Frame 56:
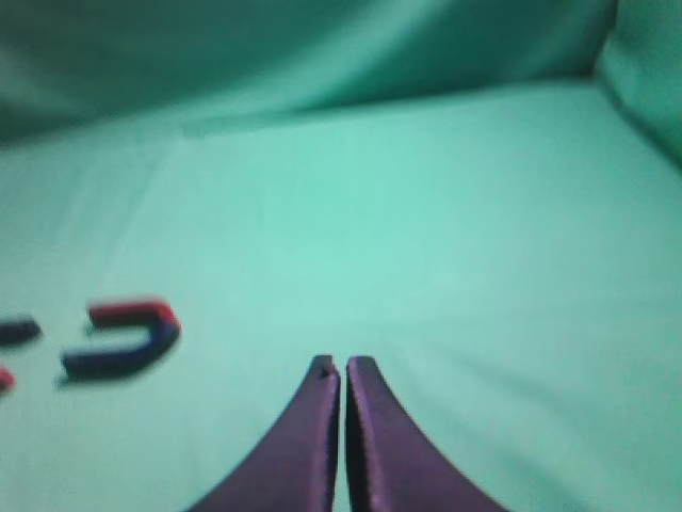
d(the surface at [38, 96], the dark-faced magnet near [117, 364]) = 38.2 centimetres
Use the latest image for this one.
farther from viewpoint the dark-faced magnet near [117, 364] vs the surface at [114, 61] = the surface at [114, 61]
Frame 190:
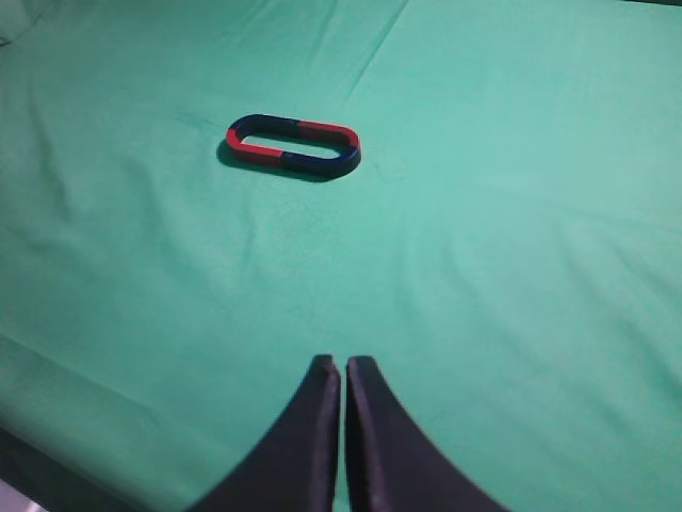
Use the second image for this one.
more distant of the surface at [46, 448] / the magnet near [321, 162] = the magnet near [321, 162]
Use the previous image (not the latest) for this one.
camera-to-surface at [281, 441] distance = 7.9 centimetres
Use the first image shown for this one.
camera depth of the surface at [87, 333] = 41.6 centimetres
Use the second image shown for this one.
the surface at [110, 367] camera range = 43.6 centimetres
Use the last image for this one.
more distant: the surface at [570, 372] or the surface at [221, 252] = the surface at [221, 252]
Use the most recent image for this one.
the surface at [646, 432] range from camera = 37.5 centimetres
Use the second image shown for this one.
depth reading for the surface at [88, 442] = 39.6 centimetres
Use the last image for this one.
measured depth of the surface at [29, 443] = 39.8 centimetres
